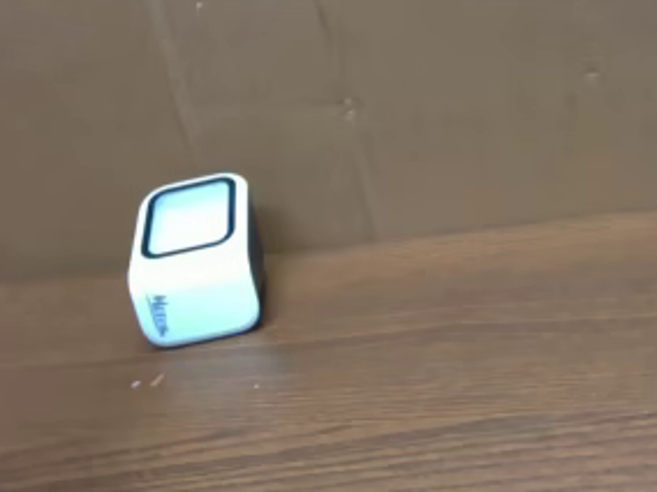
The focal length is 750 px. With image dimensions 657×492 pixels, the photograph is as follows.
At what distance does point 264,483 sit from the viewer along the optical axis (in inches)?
15.60

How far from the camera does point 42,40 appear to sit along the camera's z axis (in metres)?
0.664

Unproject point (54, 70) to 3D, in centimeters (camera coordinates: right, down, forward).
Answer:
(-23.7, -15.3, 67.5)

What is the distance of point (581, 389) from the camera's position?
0.401 metres

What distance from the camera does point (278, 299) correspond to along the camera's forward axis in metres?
0.598

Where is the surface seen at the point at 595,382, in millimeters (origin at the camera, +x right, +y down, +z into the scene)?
(149, 76, 404)

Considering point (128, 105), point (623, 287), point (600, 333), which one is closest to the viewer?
point (600, 333)

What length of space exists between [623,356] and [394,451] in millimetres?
144

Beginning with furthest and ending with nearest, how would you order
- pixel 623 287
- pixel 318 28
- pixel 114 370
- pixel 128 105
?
pixel 128 105, pixel 318 28, pixel 114 370, pixel 623 287

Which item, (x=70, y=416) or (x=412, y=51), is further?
(x=412, y=51)

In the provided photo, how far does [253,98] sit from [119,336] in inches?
8.74

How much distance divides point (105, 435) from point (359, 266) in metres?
0.239

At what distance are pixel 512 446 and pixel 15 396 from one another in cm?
36.6

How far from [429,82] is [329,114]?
0.288 ft

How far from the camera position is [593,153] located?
1.890 feet

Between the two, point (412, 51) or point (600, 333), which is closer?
point (600, 333)

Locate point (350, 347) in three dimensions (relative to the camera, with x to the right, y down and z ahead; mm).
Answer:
(16, 68, 503)

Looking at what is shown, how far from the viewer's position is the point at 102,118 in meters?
0.684

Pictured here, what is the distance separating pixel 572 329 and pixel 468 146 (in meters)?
0.201

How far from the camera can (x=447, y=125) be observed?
59.9 cm

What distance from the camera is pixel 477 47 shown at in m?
0.565

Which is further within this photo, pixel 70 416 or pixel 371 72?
pixel 371 72

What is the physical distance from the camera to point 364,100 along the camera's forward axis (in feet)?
1.996
